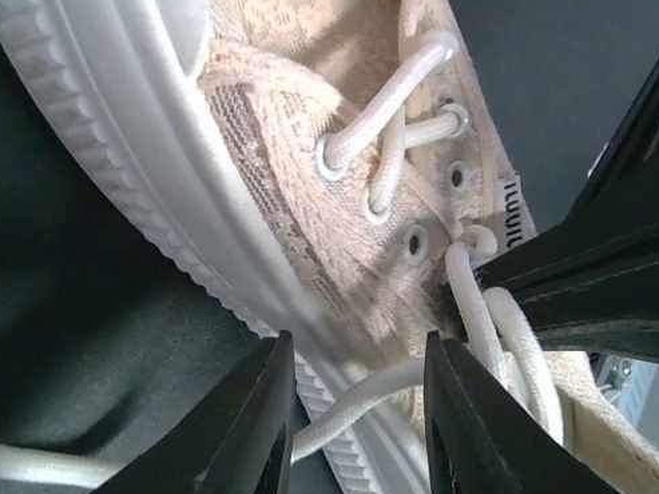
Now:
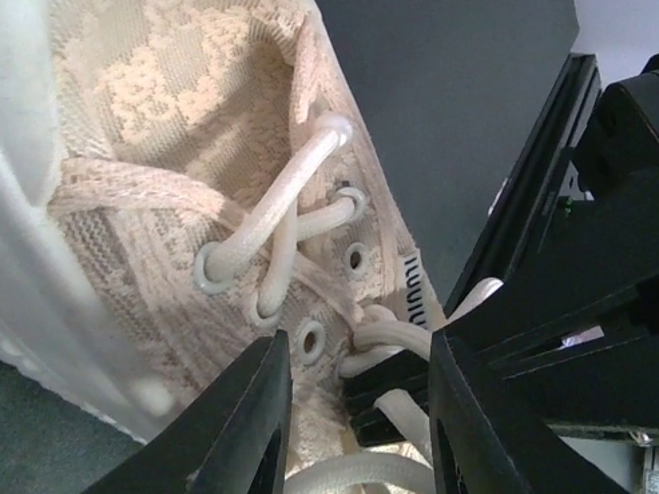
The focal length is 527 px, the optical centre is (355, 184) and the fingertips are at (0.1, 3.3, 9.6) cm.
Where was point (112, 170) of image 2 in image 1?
[249, 52]
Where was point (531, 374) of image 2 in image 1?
[636, 272]
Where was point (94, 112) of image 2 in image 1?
[233, 4]
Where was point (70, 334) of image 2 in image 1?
[208, 197]
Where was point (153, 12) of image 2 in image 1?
out of view
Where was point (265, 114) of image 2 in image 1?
[373, 37]
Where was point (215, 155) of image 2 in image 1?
[329, 69]
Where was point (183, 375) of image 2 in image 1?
[304, 248]
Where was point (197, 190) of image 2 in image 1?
[318, 82]
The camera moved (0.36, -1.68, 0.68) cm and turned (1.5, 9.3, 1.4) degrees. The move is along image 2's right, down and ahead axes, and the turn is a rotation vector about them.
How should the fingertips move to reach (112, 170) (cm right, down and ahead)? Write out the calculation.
In image 1: (249, 52)
Lens distortion: small
Without the rotation = (249, 52) rotated by (-1.5, -9.3, -1.4) degrees = (154, 64)
Parallax in y = 64 − 170 = -106 px
Pixels from centre = 64 − 184 = -120 px
Depth = (focal length × move down − pixels from centre × move ahead) ÷ parallax = (527 × (-1.68) − (-120) × 0.68) ÷ (-106) = (-885.36 − (-81.6)) ÷ (-106) = -803.76 ÷ (-106) = 7.6 cm
Right of the camera = (x − centre x) × depth ÷ focal length = (112 − 355) × 7.6 ÷ 527 = -3.5 cm
Down from the camera = (y − centre y) × depth ÷ focal length = (170 − 184) × 7.6 ÷ 527 = -0.2 cm
From the fingertips = (right, down, depth) − fingertips = (-3.5, -0.2, 7.6) − (0.1, 3.3, 9.6) = (-3.6, -3.5, -2.0) cm
Between the fingers? no
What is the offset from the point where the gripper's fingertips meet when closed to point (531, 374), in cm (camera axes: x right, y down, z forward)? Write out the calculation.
In image 1: (636, 272)
Lens distortion: small
Without the rotation = (636, 272) rotated by (-1.5, -9.3, -1.4) degrees = (537, 274)
Parallax in y = 274 − 374 = -100 px
Pixels from centre = 274 − 184 = 90 px
Depth = (focal length × move down − pixels from centre × move ahead) ÷ parallax = (527 × (-1.68) − 90 × 0.68) ÷ (-100) = (-885.36 − 61.2) ÷ (-100) = -946.56 ÷ (-100) = 9.5 cm
Right of the camera = (x − centre x) × depth ÷ focal length = (531 − 355) × 9.5 ÷ 527 = 3.2 cm
Down from the camera = (y − centre y) × depth ÷ focal length = (374 − 184) × 9.5 ÷ 527 = 3.4 cm
From the fingertips = (right, down, depth) − fingertips = (3.2, 3.4, 9.5) − (0.1, 3.3, 9.6) = (3.1, 0.1, -0.1) cm
Between the fingers? maybe
